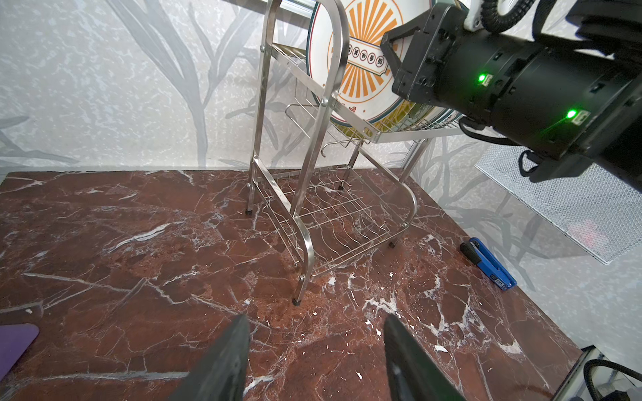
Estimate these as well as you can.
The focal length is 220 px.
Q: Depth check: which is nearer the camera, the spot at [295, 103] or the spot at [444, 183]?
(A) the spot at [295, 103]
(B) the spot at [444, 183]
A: A
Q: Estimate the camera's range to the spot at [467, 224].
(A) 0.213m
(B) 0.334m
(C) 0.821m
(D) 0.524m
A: C
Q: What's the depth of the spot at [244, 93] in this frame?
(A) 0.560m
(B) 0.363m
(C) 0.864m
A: A
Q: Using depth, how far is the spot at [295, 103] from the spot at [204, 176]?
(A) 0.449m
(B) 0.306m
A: B
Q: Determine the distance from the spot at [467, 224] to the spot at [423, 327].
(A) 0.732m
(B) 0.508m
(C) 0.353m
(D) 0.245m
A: B
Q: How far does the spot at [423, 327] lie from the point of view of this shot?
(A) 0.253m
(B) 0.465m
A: B
